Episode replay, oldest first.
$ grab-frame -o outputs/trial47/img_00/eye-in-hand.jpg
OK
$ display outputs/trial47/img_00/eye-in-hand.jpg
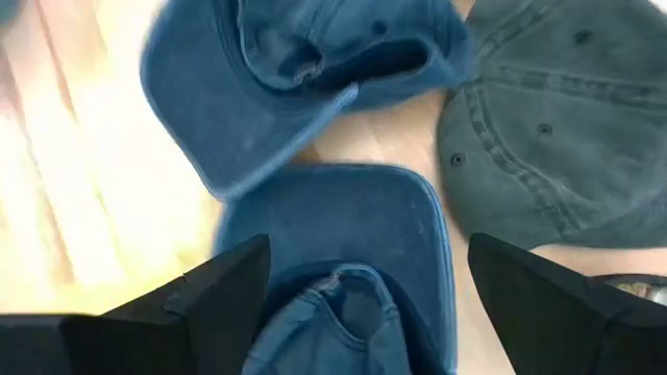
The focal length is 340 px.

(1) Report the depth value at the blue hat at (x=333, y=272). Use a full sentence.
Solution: Along the camera's viewing axis, the blue hat at (x=333, y=272) is 0.239 metres out.
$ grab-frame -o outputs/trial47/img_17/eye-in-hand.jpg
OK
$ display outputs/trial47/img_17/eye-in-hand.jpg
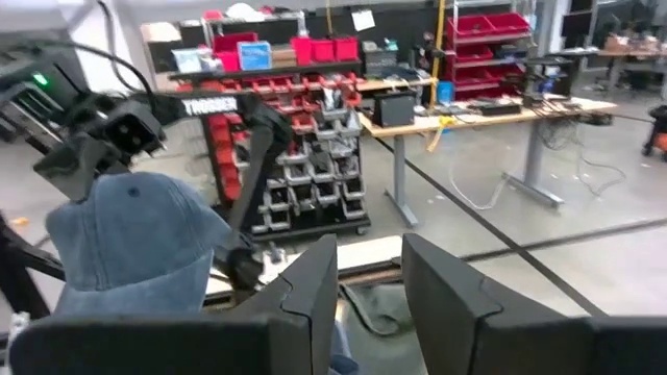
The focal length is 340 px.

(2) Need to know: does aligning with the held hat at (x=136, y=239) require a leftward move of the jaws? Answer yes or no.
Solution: yes
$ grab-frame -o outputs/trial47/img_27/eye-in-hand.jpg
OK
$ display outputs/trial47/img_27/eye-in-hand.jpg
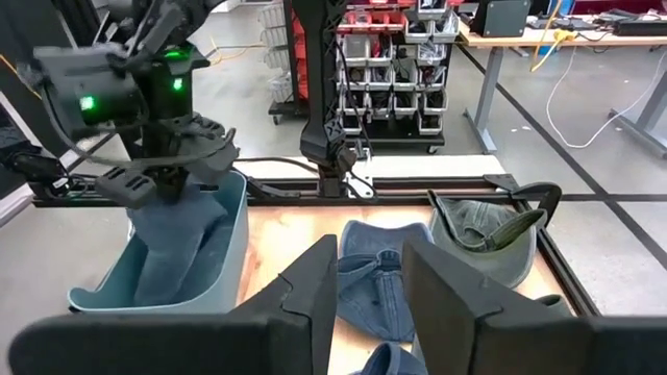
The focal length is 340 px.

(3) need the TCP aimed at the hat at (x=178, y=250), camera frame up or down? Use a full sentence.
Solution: As shown by the wrist cam, the gripper reaches the hat at (x=178, y=250) in aim by moving down.
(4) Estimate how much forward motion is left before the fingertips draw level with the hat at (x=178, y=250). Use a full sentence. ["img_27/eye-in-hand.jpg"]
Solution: Along the gripper's pointing direction, the hat at (x=178, y=250) lies ahead of the fingertips by 0.306 metres.
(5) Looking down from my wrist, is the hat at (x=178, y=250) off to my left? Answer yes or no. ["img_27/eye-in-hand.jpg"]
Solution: yes
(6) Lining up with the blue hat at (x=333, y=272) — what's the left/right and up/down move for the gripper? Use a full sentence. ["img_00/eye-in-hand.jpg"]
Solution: The in-plane displacement between the gripper axis and the blue hat at (x=333, y=272) amounts to 0.011 metres to the left and 0.083 metres down.
